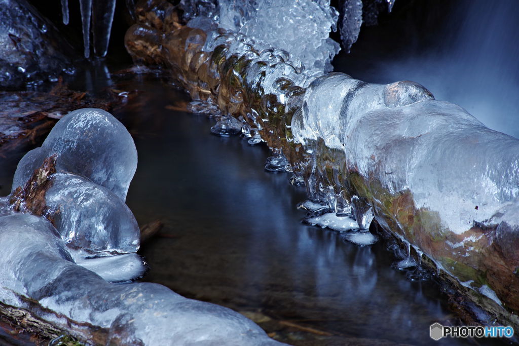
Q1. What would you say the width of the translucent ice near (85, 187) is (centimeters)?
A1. About 13.1 centimeters.

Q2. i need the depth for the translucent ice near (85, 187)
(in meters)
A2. About 0.596 meters.

